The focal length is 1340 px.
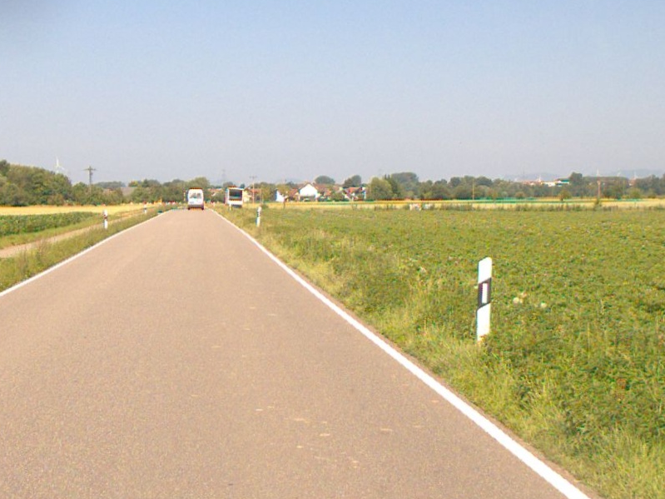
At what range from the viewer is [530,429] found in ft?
30.7

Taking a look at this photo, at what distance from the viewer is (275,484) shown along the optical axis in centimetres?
732

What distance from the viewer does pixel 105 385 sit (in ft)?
36.7

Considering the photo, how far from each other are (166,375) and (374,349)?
3285 millimetres

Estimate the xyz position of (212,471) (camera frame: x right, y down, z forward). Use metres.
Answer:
(-0.67, 1.18, 7.49)

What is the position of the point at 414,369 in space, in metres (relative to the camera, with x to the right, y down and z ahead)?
(0.75, 1.06, 12.60)

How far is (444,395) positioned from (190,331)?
534 cm

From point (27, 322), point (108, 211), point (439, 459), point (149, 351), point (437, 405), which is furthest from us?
point (108, 211)

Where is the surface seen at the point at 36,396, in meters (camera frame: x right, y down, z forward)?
(-2.35, 1.11, 10.57)

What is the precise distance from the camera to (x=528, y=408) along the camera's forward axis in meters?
9.95

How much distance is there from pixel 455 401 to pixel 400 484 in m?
3.32

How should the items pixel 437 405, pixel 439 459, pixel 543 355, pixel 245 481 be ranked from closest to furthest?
pixel 245 481 → pixel 439 459 → pixel 437 405 → pixel 543 355

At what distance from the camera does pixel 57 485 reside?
23.7 feet

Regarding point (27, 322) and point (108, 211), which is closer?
point (27, 322)

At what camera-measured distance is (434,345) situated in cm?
1399

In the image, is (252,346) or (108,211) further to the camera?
(108,211)

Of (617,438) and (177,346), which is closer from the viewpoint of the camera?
(617,438)

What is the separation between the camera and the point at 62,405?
9972 millimetres

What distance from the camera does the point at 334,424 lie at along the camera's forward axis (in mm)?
9336

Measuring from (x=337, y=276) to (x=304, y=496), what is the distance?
17.5m

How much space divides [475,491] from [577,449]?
146 cm

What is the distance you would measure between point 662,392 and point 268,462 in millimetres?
2475

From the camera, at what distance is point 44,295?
22.5 m
